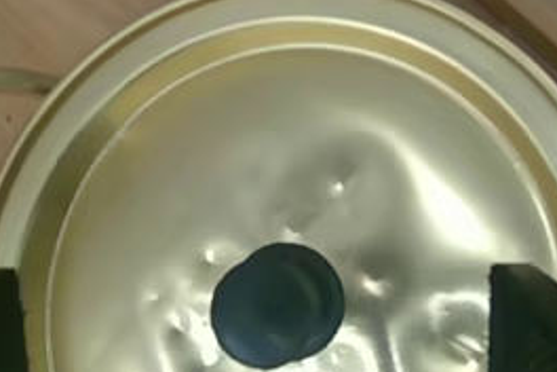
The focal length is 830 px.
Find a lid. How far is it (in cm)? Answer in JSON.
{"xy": [254, 214], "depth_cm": 20.3}
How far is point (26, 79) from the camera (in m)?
0.22
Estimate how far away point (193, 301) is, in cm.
20.4
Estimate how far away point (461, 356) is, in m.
0.19
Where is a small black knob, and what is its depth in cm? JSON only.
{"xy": [277, 309], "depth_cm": 17.3}
